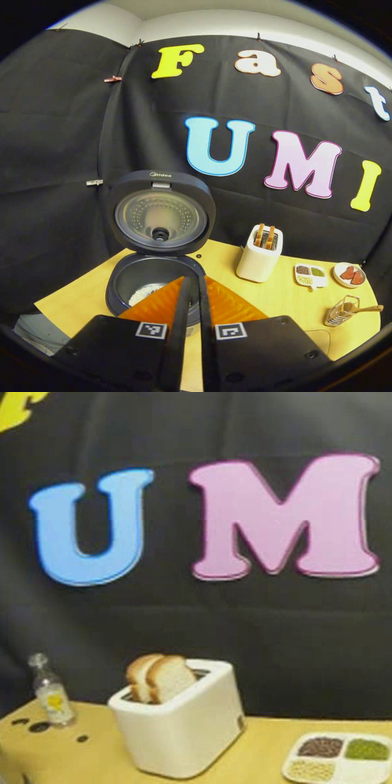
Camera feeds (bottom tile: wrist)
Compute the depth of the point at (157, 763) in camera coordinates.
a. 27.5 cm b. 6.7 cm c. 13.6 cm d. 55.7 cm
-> d.
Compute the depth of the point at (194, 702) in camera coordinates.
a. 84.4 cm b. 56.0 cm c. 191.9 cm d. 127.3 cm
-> b.
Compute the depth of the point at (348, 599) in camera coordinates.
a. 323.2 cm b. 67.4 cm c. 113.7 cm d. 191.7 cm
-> b.
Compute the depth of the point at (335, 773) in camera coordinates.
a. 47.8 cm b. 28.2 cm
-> a.
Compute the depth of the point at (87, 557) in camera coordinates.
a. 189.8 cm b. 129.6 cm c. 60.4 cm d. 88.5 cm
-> d.
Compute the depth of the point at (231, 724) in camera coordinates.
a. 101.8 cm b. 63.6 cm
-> b.
